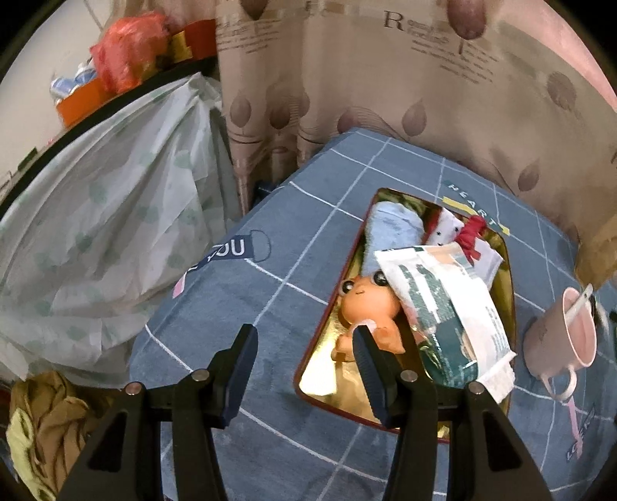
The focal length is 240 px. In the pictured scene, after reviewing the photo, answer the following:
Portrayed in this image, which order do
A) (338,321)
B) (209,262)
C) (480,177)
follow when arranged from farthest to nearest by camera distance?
(480,177) → (209,262) → (338,321)

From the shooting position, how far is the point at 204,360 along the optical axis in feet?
0.618

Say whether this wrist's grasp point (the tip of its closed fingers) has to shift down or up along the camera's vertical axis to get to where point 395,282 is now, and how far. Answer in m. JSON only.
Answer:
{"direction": "up", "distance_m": 0.022}

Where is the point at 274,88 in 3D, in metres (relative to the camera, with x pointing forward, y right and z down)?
(0.461, -0.074, -0.436)

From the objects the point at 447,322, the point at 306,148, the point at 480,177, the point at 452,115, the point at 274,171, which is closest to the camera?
the point at 447,322

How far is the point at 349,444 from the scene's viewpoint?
5.84 inches

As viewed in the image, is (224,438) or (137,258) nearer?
(224,438)

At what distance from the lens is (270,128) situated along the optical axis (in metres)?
0.560

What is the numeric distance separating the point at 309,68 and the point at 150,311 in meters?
0.761

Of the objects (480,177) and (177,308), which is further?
(480,177)

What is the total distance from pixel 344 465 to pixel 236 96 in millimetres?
609

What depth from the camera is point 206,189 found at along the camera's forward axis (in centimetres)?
60.9

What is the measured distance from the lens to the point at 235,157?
1.762 feet

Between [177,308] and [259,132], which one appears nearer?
[177,308]

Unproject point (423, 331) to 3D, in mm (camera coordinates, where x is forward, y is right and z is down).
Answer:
(145, 83, 46)

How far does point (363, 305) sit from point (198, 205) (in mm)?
546

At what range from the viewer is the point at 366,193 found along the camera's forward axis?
32.1cm

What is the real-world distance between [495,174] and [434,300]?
435 mm

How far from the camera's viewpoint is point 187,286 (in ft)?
0.737

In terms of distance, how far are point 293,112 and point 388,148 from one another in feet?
0.955

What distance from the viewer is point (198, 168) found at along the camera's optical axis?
0.536m

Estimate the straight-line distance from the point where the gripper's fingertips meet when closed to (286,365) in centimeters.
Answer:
8.0

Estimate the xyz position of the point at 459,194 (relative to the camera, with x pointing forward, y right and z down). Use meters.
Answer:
(0.333, 0.270, -0.124)

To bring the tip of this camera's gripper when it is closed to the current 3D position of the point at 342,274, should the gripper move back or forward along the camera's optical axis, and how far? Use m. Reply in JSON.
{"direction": "forward", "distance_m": 0.059}

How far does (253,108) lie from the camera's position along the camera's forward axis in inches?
17.46

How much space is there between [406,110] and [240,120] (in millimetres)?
362

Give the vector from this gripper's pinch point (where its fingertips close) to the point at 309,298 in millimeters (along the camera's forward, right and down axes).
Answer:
(99, 5, -3)
